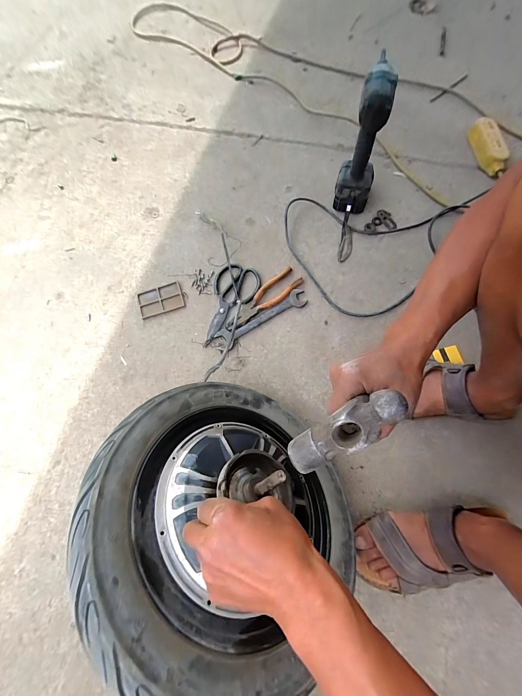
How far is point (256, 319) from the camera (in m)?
0.625
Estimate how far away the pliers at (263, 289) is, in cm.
63.7
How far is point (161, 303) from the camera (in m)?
0.666
